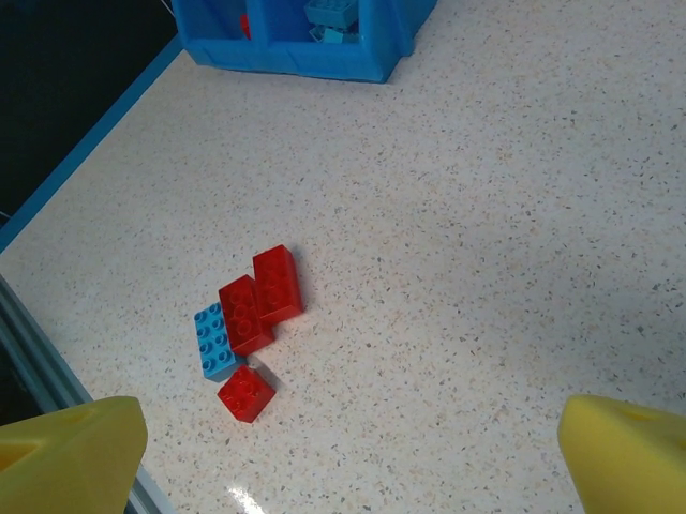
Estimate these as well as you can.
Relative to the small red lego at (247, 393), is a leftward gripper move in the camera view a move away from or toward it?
Toward.
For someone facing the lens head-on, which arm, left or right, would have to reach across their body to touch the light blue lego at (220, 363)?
Left.
